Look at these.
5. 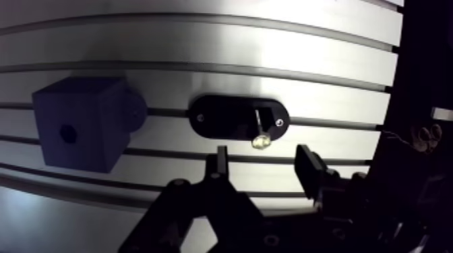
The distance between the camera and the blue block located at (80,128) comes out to 200mm.
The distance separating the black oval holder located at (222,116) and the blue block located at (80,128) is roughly 134mm.
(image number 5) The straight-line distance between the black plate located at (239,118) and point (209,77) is 51mm.
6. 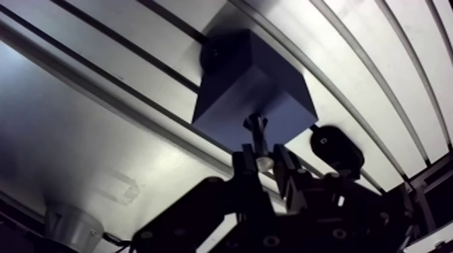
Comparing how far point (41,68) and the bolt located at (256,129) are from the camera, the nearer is the bolt located at (256,129).
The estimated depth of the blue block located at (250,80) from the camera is 179mm.
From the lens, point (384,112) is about 268mm away.
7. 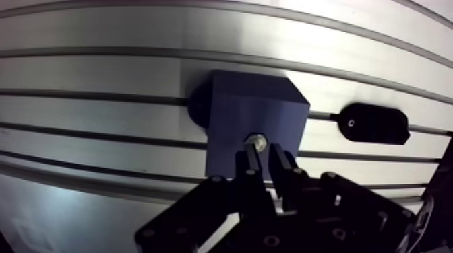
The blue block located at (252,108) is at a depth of 188mm.
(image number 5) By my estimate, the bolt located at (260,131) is 229mm from the camera.
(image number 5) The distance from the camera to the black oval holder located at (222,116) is 255mm.
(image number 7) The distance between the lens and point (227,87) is 197mm.
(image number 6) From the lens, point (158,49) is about 241mm away.
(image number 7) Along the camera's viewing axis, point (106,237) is 346mm out.
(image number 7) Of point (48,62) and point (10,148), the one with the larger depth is point (10,148).
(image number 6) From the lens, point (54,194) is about 449mm away.
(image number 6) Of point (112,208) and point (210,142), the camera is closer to point (210,142).
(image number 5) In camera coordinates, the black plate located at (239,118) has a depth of 259mm.
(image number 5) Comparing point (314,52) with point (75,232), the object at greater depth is point (75,232).
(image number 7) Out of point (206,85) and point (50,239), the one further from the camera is point (50,239).
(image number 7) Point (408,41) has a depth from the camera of 222mm.
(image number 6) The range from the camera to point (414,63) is 225mm.
